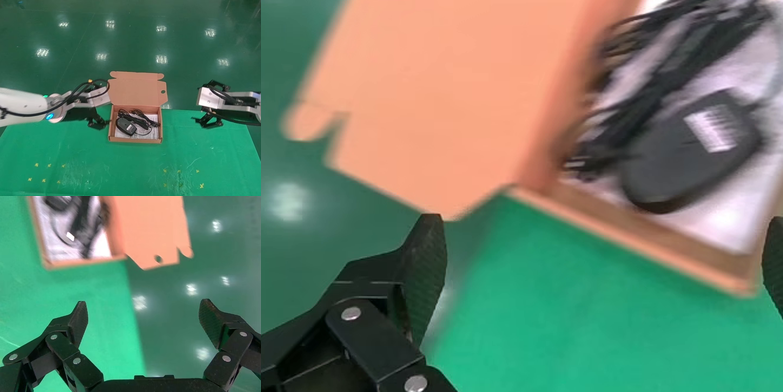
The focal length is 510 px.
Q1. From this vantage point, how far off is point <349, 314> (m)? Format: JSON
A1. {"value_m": 0.110}

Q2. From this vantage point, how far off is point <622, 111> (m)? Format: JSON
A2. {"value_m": 0.367}

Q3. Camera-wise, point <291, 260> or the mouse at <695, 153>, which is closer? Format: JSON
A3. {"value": "mouse at <695, 153>"}

